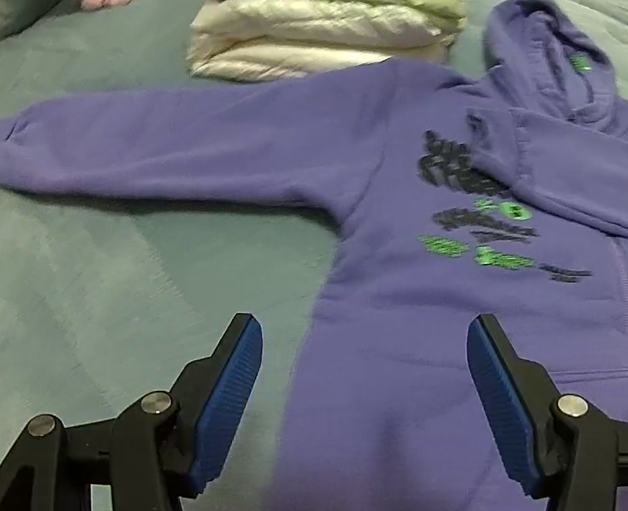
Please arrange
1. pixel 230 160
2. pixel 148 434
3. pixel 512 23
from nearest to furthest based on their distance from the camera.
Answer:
pixel 148 434
pixel 230 160
pixel 512 23

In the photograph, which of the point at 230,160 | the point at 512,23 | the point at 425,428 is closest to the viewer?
the point at 425,428

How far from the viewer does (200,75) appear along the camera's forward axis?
1.406 ft

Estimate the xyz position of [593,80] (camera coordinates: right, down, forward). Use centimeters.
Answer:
(39.5, -24.5, 45.5)

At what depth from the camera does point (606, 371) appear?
8.87 inches

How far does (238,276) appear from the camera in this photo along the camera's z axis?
0.280m

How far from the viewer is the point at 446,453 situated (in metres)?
0.198

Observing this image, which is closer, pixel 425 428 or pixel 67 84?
pixel 425 428

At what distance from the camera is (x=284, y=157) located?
1.095 ft

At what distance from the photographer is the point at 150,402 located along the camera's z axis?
8.3 cm

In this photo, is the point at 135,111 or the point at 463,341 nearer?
the point at 463,341

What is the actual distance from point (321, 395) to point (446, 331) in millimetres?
89

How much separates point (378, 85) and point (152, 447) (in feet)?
1.231

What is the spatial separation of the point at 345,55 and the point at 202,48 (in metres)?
0.160

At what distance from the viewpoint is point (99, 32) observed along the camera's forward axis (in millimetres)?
497

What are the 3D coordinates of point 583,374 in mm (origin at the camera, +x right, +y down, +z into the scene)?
(174, 84, 225)

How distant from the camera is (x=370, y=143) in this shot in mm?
354

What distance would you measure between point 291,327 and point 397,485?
11.7 cm

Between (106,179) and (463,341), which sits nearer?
(463,341)

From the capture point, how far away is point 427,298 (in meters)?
0.263

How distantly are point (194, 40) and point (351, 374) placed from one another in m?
0.380

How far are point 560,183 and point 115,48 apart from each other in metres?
0.565

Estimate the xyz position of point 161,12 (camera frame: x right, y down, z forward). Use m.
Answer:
(-0.245, -0.361, 0.527)
